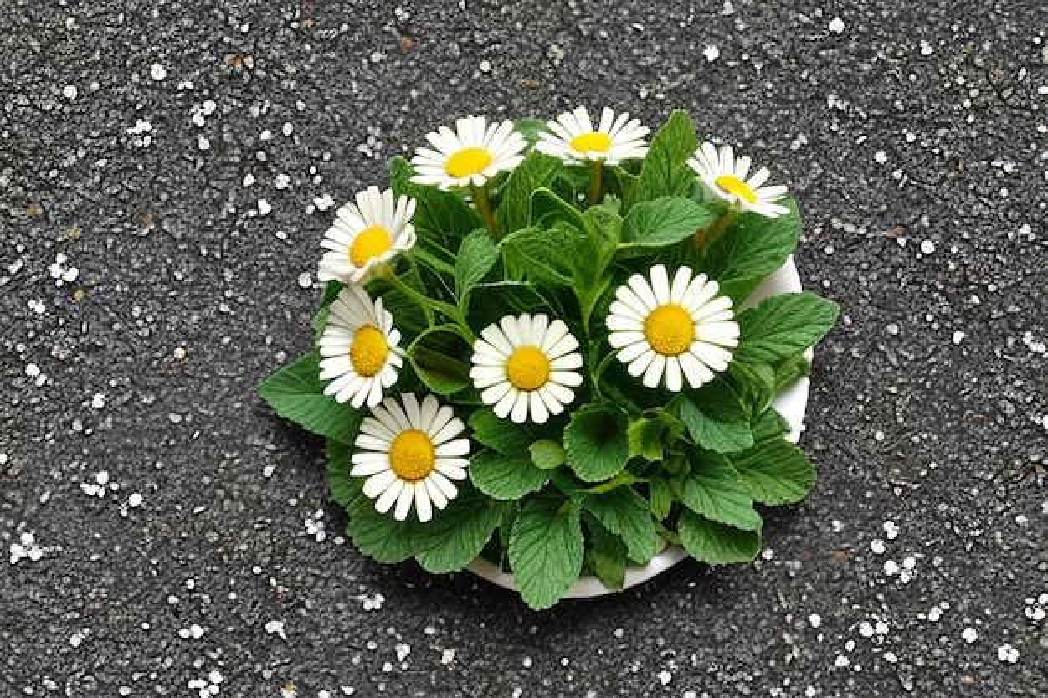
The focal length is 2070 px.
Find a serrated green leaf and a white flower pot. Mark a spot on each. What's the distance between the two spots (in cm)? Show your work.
Serrated green leaf: at (546, 549), depth ≈ 65.2 cm
White flower pot: at (677, 554), depth ≈ 67.6 cm
Offset in the image plane ≈ 4.3 cm
Depth offset = 67.6 − 65.2 = 2.4 cm
Distance = √(offset in the image plane² + depth offset²) = √(4.3² + 2.4²) = 4.9 cm
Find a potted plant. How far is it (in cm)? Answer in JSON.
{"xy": [558, 354], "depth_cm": 62.3}
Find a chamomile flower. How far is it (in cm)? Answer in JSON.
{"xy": [672, 328], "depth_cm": 61.5}
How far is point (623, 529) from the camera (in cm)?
65.2
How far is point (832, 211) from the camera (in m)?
0.723
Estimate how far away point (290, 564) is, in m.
0.703
